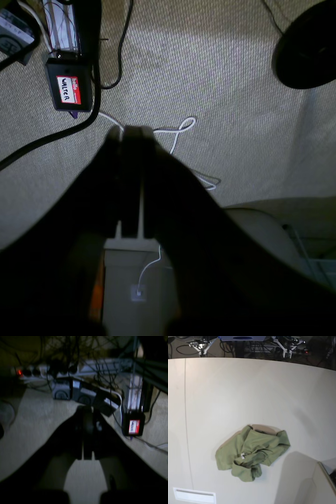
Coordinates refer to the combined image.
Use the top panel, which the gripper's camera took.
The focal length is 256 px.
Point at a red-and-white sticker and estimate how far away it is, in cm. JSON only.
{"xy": [69, 90], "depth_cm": 66.5}
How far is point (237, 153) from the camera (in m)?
0.96
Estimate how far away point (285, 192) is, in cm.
115.7
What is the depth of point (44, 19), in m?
0.61
